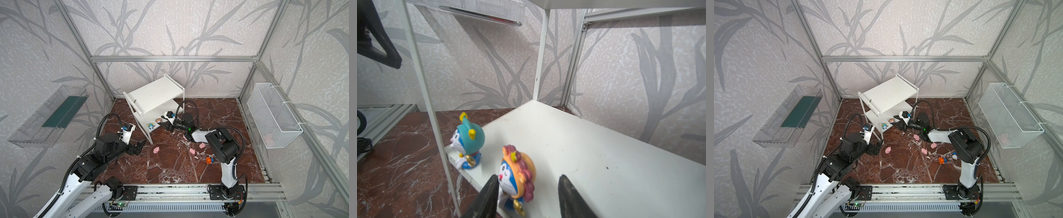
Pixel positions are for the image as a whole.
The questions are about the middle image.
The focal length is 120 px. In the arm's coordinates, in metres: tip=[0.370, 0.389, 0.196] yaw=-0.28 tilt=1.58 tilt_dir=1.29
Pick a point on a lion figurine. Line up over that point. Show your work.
Lion figurine: at (517, 175)
Going straight down, the gripper lands at: (525, 179)
Offset right in the image ~ -0.008 m
Offset up in the image ~ -0.009 m (measured parallel to the ground, though from here the point appears above the landing spot)
Image right, in the arm's axes = (cos(yaw), sin(yaw)) = (cos(-0.28), sin(-0.28)) = (0.961, -0.276)
Image up, in the arm's axes = (-sin(yaw), cos(yaw)) = (0.276, 0.961)
Move = offset right * image right + offset up * image up = -0.008 * (0.961, -0.276) + (-0.009) * (0.276, 0.961) = (-0.010, -0.006) m
Goal = tip + move = (0.370, 0.389) + (-0.010, -0.006) = (0.360, 0.383) m
Distance to move = sqrt((-0.010)**2 + (-0.006)**2) = 0.012 m
Already lined up (within 0.02 m)? 0.012 < 0.02, so yes
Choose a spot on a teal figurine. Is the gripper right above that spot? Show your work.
Teal figurine: at (468, 143)
Going straight down, the gripper lands at: (525, 179)
Offset right in the image ~ -0.051 m
Offset up in the image ~ 0.022 m
Image right, in the arm's axes = (cos(yaw), sin(yaw)) = (cos(-0.28), sin(-0.28)) = (0.961, -0.276)
Image up, in the arm's axes = (-sin(yaw), cos(yaw)) = (0.276, 0.961)
Move = offset right * image right + offset up * image up = -0.051 * (0.961, -0.276) + 0.022 * (0.276, 0.961) = (-0.043, 0.035) m
Goal = tip + move = (0.370, 0.389) + (-0.043, 0.035) = (0.327, 0.424) m
Distance to move = sqrt((-0.043)**2 + 0.035**2) = 0.055 m
Lined up (within 0.02 m)? 0.055 >= 0.02, so no
